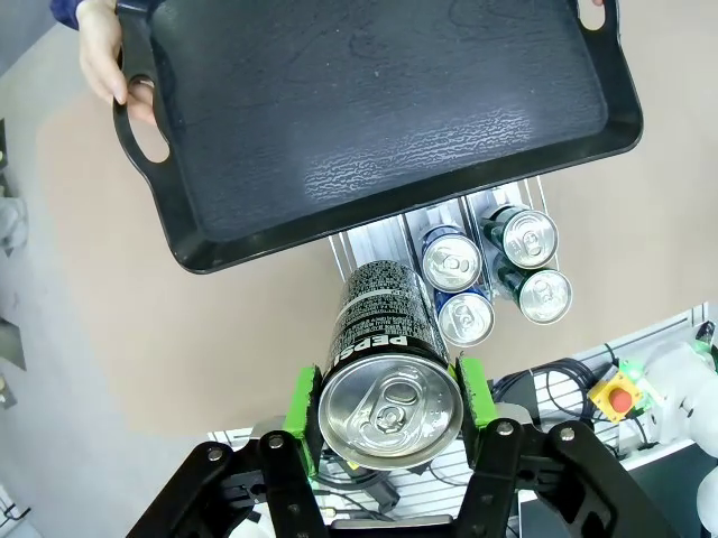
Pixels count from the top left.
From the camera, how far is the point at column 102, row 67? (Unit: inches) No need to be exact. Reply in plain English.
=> The point at column 102, row 67 is at a depth of 10 inches.
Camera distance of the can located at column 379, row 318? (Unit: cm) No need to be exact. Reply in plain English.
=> Looking through the camera, the can located at column 379, row 318 is about 15 centimeters away.
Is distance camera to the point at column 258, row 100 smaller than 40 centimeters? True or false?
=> True.
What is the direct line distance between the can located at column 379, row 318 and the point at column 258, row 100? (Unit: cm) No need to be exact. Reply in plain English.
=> The estimated distance from the point at column 258, row 100 to the can located at column 379, row 318 is 24 centimeters.
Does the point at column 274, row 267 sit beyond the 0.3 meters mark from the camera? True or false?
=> True.
